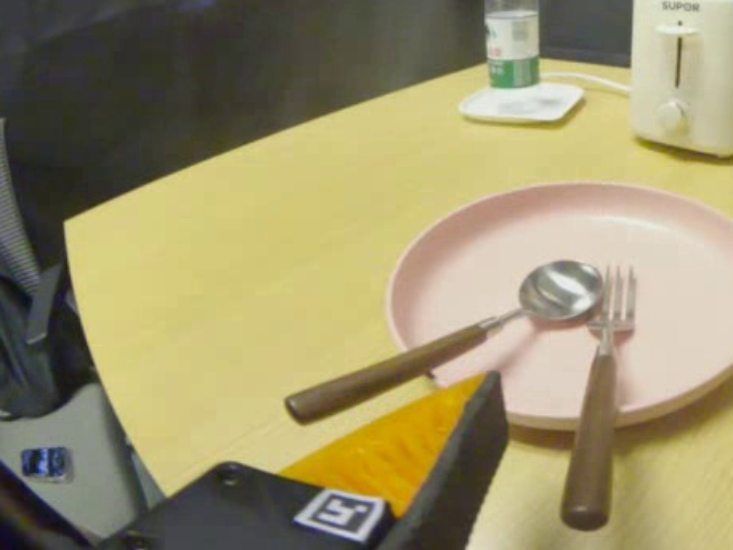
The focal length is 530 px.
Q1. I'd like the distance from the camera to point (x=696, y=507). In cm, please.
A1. 15.5 cm.

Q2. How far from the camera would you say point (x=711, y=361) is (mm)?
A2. 202 mm.

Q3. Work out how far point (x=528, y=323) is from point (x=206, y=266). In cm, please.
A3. 26.3 cm.

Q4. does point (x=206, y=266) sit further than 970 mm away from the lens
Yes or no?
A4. No.

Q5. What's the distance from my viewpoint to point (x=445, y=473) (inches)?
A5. 4.3 in.

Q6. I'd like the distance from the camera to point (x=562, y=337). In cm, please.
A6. 25.5 cm.

